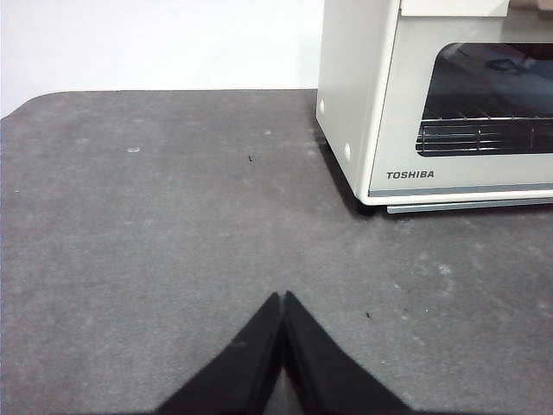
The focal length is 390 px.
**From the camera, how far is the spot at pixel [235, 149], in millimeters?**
494 millimeters

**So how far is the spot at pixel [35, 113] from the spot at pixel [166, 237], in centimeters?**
39.3 centimeters

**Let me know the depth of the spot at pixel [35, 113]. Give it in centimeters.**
58.2 centimeters

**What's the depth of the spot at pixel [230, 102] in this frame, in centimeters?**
63.9 centimeters

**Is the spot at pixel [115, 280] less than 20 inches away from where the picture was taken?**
yes

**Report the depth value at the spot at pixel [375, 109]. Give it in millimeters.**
295 millimeters

